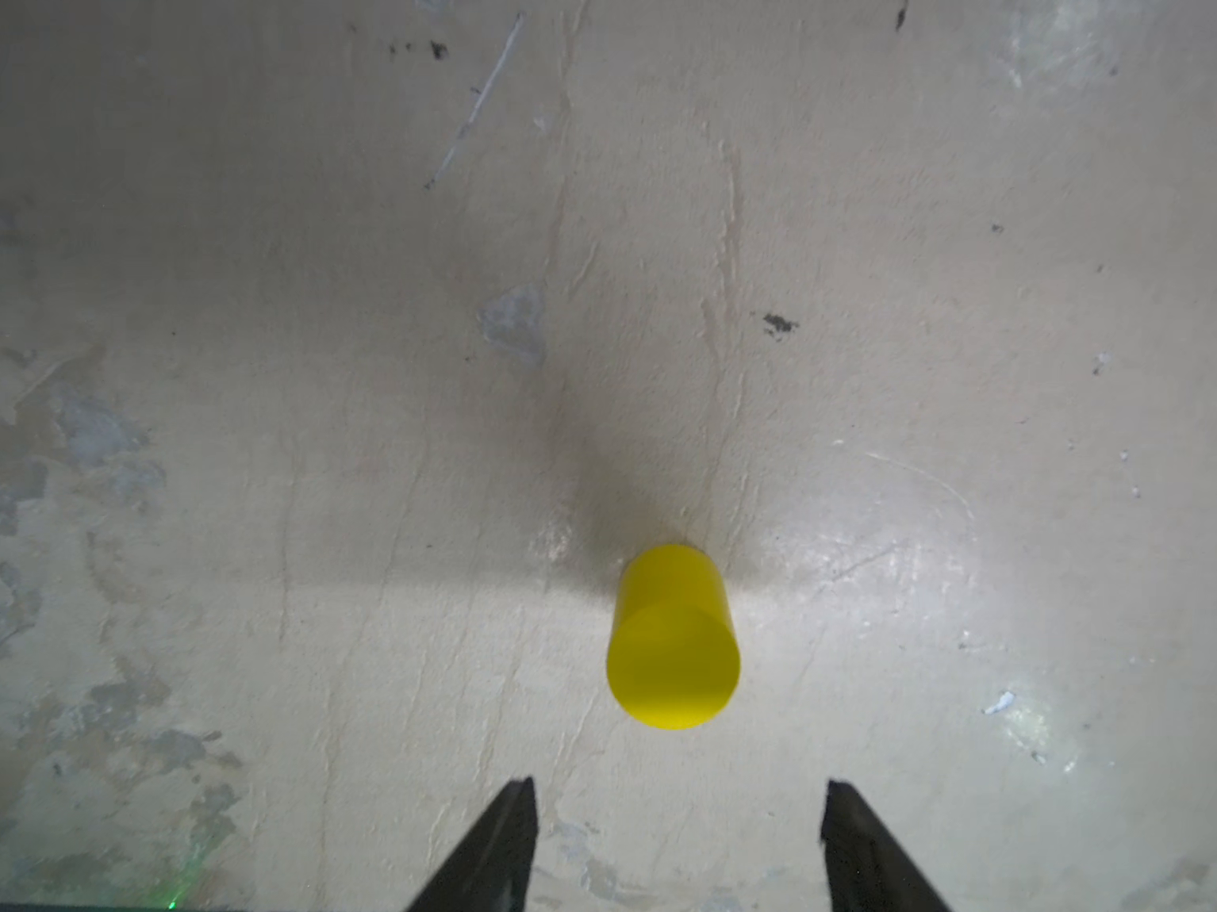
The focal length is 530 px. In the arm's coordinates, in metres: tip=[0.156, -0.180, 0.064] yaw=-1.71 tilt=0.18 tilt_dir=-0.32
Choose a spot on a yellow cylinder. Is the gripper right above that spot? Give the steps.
Yellow cylinder: at (675, 659)
Going straight down, the gripper lands at: (672, 675)
Gap right in the picture ≈ 0.001 m
Gap up in the picture ≈ 0.004 m
Picture right, in the arm's axes = (cos(yaw), sin(yaw)) = (cos(-1.71), sin(-1.71)) = (-0.139, -0.990)
Picture up, in the arm's axes = (-sin(yaw), cos(yaw)) = (0.990, -0.139)
Move = gap right × picture right + gap up × picture up = 0.001 × (-0.139, -0.990) + 0.004 × (0.990, -0.139) = (0.004, -0.002) m
Target = tip + move = (0.156, -0.180) + (0.004, -0.002) = (0.160, -0.182) m
Length of the move = √(0.004² + (-0.002)²) = 0.004 m
Lined up (within 0.02 m)? 0.004 < 0.02, so yes
